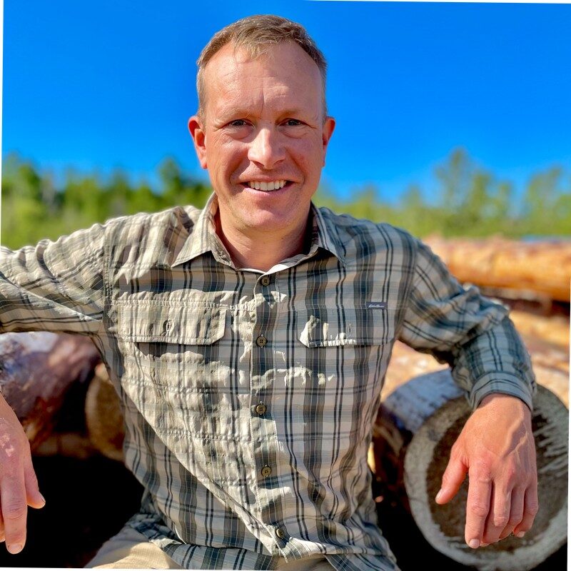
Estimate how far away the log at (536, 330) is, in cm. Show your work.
Opposite edges: (511, 319), (569, 326)
True size ≈ 34.4 cm
Apparent size = √((569 - 511)² + (326 - 319)²) = 58 px
Focal length ≈ 600 px
Depth = focal length × true size / apparent size = 600 × 34.4 / 58 = 355.9 cm
